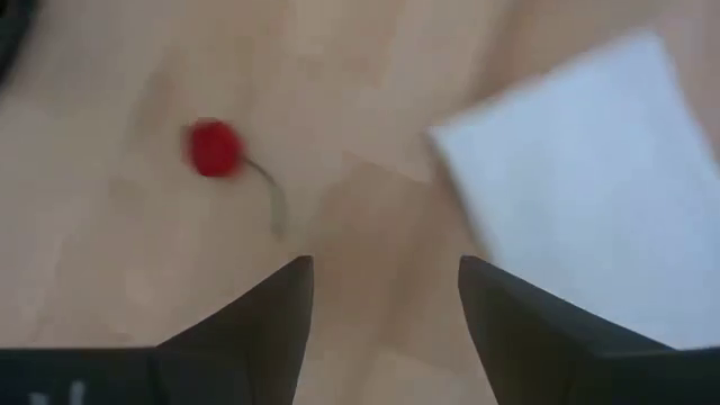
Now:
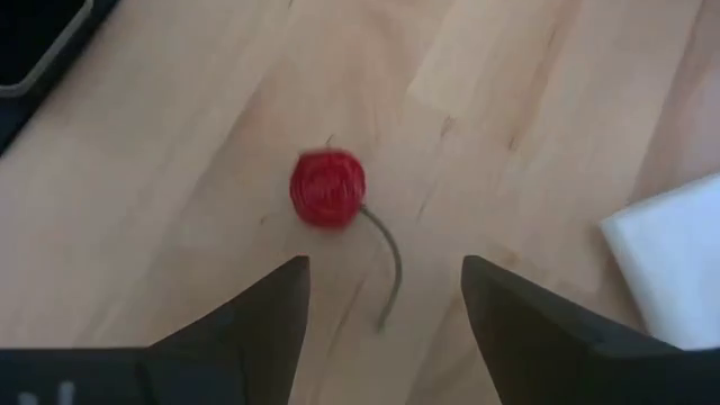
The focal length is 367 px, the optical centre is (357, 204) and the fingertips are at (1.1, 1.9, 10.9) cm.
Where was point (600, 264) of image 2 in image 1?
[432, 163]
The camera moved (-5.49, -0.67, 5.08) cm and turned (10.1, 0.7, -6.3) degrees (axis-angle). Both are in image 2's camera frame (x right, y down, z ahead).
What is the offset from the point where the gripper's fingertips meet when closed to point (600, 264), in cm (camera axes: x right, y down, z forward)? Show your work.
Match in image 1: (432, 163)
Lens distortion: small
Corrected for the turn = (432, 163) rotated by (-10.1, -0.7, 6.3) degrees = (428, 236)
Shift in x = 428 - 600 = -172 px
Pixels from centre = 428 - 357 = 71 px
Depth = (focal length * move right - pixels from centre * move ahead) / shift = (367 * (-5.49) - 71 * 5.08) / (-172) = (-2014.83 - 360.68) / (-172) = -2375.51 / (-172) = 13.8 cm
Right of the camera = (x - centre x) * depth / focal length = (600 - 357) * 13.8 / 367 = 9.1 cm
Down from the camera = (y - centre y) * depth / focal length = (264 - 204) * 13.8 / 367 = 2.3 cm
Offset = (right, down, depth) - fingertips = (9.1, 2.3, 13.8) - (1.1, 1.9, 10.9) = (8.0, 0.4, 2.9) cm
Would closing now pinch that exact spot? no
